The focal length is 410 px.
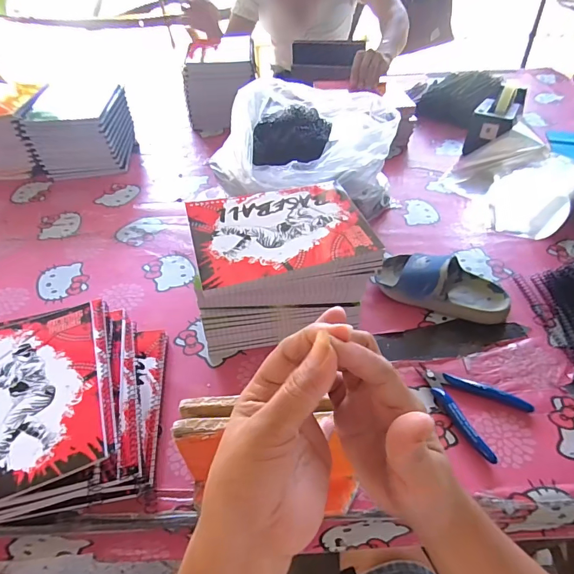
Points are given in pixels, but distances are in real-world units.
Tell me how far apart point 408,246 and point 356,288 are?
23.4 cm

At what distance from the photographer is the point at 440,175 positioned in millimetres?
820

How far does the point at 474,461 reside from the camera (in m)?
0.417

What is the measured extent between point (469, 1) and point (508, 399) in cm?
189.0

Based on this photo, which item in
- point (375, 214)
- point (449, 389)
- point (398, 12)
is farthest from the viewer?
point (398, 12)

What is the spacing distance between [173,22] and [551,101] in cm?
137.7

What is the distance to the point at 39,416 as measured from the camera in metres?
0.373

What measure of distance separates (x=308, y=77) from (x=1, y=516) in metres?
1.176

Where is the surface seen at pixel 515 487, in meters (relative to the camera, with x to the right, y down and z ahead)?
(0.221, 0.194, 0.397)

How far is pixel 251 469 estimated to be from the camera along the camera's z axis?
0.198 metres

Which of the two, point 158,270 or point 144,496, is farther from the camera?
point 158,270

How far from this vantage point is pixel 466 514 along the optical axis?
0.819 feet

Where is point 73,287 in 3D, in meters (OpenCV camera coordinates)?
(-0.324, 0.000, 0.624)

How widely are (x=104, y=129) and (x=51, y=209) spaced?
18.8 centimetres

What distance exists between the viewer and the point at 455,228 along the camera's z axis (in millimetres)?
690

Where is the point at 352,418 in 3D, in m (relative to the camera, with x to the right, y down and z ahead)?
(0.043, 0.087, 0.270)

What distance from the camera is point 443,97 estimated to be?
39.49 inches

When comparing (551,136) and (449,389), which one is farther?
(551,136)

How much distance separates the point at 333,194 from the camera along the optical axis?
20.38 inches

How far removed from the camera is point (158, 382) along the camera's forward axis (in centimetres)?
48.7

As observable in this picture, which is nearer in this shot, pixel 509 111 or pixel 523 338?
pixel 523 338

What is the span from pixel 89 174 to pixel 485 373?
32.68 inches

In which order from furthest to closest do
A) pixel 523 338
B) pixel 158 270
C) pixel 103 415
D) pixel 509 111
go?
pixel 509 111 → pixel 158 270 → pixel 523 338 → pixel 103 415
